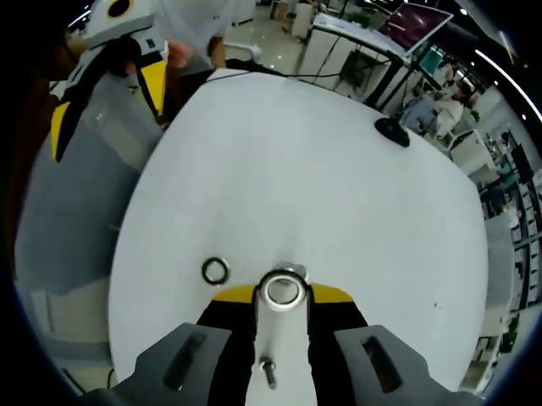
If I'm looking through this camera, how far away is the spot at (x=302, y=82)? No need to be exact. Approximately 14 in
From the camera's point of view, is the washer at (x=283, y=290) or the spot at (x=290, y=136) farther away? The spot at (x=290, y=136)
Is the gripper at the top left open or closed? Open
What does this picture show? A gripper with yellow-tipped fingers holds a metal ring above a white table with a dark ring and small metal parts on it, while a second gripper and a busy indoor workspace are visible beyond.
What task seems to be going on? A gripper seems to be picking up or assembling small metal parts on a table.
